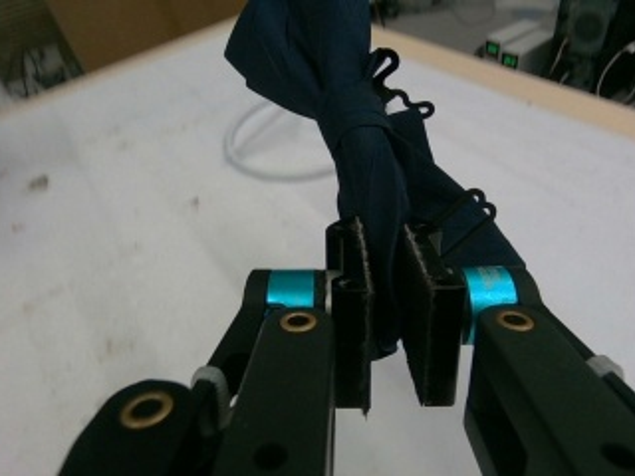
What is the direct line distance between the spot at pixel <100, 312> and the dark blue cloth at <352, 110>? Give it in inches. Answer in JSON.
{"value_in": 8.5}
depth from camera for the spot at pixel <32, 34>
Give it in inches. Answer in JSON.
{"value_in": 87.3}
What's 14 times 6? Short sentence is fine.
14 times 6 is 84.
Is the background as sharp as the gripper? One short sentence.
No, the background is blurrier than the gripper.
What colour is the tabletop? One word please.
White
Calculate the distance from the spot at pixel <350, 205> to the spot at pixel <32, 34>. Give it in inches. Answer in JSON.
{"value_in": 108.4}
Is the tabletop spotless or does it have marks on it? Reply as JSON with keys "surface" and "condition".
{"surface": "tabletop", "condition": "marked"}
